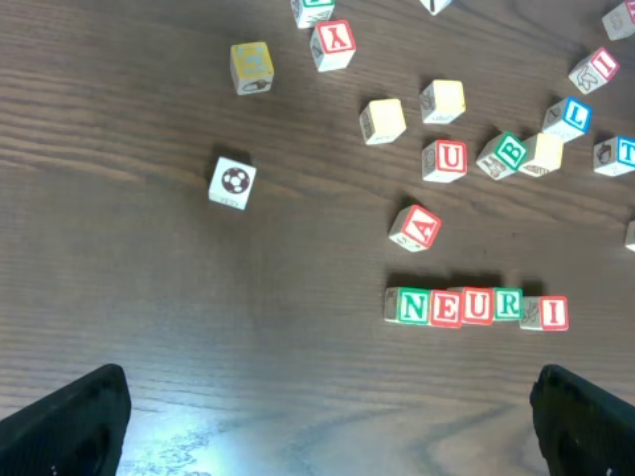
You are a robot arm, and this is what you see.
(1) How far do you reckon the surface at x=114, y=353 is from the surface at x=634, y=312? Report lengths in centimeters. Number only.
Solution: 50.4
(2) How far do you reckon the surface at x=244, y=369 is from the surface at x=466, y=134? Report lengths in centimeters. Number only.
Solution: 30.7
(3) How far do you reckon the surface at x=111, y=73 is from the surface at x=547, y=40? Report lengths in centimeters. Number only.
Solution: 44.8
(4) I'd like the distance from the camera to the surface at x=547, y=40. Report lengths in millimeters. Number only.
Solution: 469
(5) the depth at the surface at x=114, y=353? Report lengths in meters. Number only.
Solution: 0.328
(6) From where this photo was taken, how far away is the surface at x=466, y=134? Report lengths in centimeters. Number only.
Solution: 42.7
